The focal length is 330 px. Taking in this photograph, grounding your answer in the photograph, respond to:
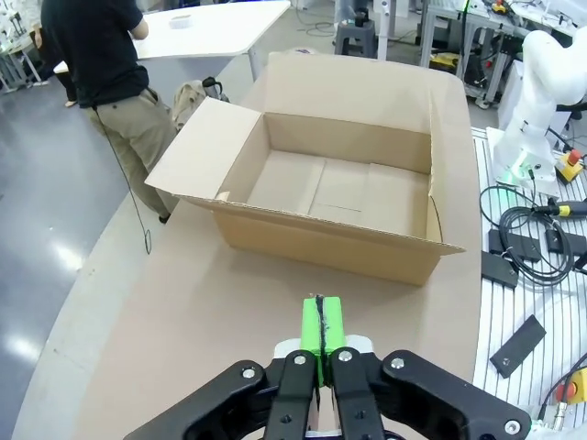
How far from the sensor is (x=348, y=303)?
1.688 ft

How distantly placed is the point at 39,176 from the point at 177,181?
246.5cm

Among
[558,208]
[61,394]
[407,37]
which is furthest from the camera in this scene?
[407,37]

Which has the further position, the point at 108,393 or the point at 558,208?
the point at 558,208

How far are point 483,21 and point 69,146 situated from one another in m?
3.24

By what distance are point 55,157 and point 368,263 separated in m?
2.77

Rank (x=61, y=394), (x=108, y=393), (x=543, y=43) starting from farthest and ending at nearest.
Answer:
(x=61, y=394) → (x=543, y=43) → (x=108, y=393)

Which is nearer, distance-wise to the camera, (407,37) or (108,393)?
(108,393)

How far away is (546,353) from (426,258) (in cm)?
45.1

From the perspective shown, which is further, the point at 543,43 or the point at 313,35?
the point at 313,35

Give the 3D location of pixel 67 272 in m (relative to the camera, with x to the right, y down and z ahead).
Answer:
(-1.291, 0.283, 1.598)

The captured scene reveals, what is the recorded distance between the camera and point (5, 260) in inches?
66.11

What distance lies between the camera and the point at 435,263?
1.484 ft

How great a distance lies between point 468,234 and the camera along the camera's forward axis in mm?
564

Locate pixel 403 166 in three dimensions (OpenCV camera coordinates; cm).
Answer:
(23.0, -11.8, 65.1)

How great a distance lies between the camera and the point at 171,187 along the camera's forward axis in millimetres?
510

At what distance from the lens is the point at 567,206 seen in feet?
2.26

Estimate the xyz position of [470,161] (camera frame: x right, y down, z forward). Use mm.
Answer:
(402, -139, 665)

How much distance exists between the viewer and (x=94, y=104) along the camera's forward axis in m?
1.01

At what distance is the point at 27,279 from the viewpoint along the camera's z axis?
5.212 feet

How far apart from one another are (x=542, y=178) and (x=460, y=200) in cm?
43.6

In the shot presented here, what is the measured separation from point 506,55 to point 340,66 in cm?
203.6

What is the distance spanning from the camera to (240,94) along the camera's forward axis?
7.842 feet
